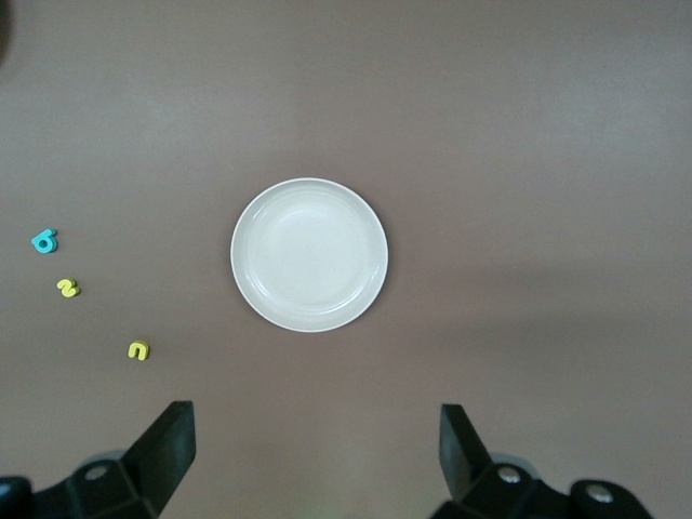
Question: Teleop question: on the wrist feed, do I drive up or down to aim at the plate at (308, 243)?
Answer: up

Question: Give the depth of the plate at (308, 243) relative to the camera. Give it in cm.
Answer: 54.4

Question: so is the plate at (308, 243) left of the tool tip or what
Reply YES or NO.
Answer: YES

